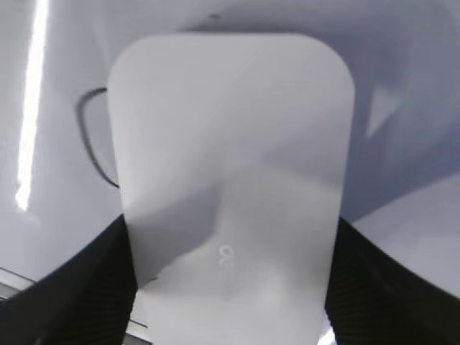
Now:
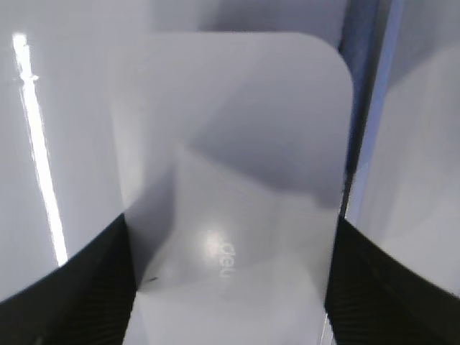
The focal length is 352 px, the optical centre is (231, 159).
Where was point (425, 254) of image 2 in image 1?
out of view
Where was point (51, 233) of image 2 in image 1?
out of view
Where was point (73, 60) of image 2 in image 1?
out of view
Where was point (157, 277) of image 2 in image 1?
moved
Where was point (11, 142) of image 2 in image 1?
out of view
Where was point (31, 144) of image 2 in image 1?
out of view
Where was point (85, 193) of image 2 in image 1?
out of view
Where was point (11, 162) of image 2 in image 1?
out of view
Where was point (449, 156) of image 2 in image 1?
out of view
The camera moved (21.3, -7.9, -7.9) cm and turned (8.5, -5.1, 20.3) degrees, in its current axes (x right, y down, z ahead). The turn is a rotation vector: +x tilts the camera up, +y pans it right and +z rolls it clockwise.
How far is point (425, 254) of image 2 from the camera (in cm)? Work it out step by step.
Same point in image 1: out of view, so can't triangulate
Depth ≈ 15.7 cm
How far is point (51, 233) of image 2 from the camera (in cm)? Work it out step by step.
Same point in image 1: out of view, so can't triangulate
Depth ≈ 16.1 cm
